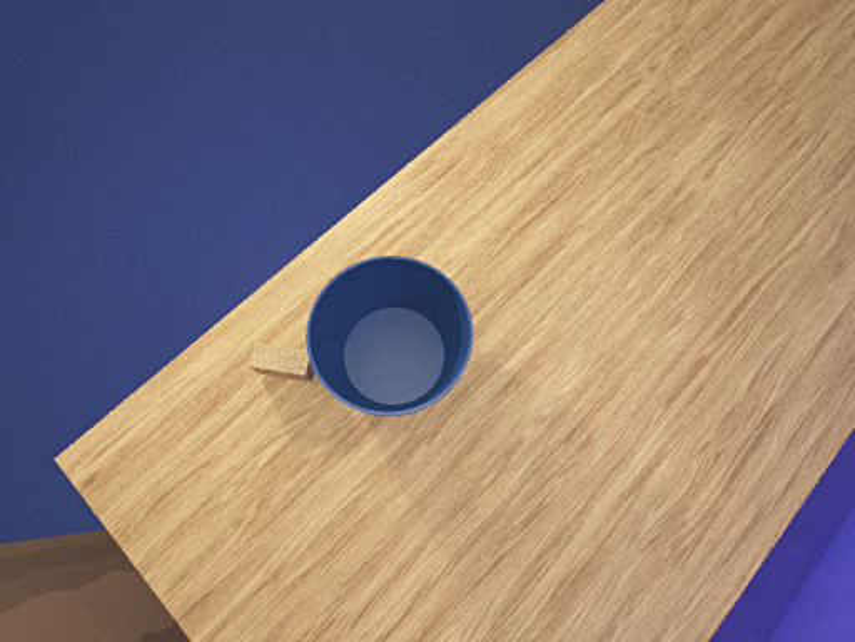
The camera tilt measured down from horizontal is 71 degrees.
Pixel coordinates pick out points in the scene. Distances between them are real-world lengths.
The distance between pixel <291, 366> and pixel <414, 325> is 15.8 cm.
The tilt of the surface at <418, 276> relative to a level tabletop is 80 degrees.
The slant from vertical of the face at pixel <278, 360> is 89 degrees.
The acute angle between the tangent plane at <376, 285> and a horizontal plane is 76 degrees.
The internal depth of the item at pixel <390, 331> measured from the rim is 9.5 cm.
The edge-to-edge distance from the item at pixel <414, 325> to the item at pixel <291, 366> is 1.6 cm.
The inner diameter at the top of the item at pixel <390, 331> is 16.8 cm.
